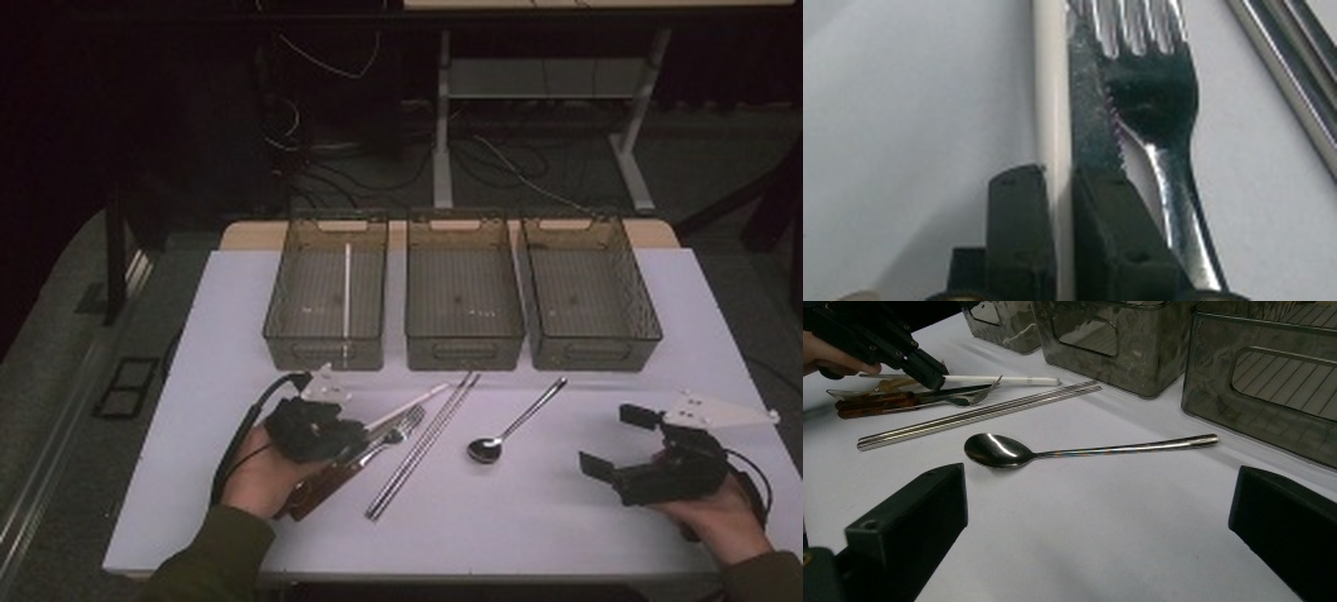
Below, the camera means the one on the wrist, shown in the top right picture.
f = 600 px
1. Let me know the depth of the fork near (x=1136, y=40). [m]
0.14 m.
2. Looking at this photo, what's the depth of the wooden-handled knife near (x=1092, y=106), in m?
0.12 m.
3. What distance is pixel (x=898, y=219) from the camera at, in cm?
12 cm.
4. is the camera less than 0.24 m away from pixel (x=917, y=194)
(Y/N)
Y.
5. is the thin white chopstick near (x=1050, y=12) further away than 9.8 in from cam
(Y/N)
N.
